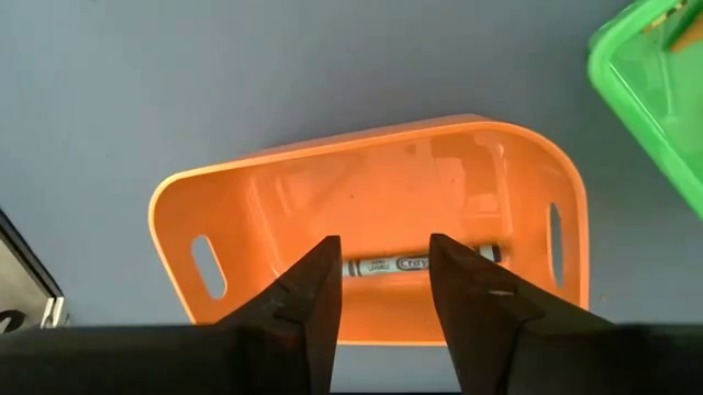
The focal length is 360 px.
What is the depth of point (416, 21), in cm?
14.1
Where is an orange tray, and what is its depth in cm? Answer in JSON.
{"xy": [374, 219], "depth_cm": 18.1}
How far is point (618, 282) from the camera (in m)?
0.164
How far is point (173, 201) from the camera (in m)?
0.143
